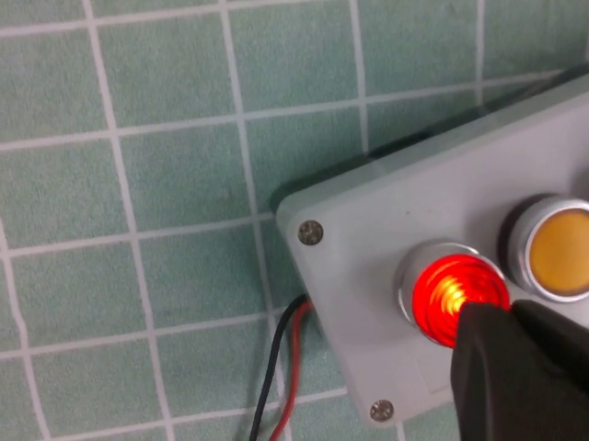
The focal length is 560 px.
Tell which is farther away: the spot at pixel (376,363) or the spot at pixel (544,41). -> The spot at pixel (544,41).
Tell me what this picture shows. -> It shows a grey box with a glowing red button and an orange button on a green gridded surface, with part of a dark gripper at the lower right.
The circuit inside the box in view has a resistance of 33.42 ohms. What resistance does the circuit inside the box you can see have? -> 33.42 ohms
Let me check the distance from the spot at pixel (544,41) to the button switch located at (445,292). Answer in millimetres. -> ~129 millimeters.
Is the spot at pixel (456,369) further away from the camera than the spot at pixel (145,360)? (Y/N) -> N.
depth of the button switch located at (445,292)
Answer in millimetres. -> ~141 millimeters.
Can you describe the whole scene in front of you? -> A grey box with a lit red button and an orange button sits at an angle on a green surface marked with a pale grid. A black wire and a red wire come out from its left side. A dark gripper finger reaches in at the lower right, close to the buttons.
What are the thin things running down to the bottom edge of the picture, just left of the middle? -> They are two thin wires, one black and one red.
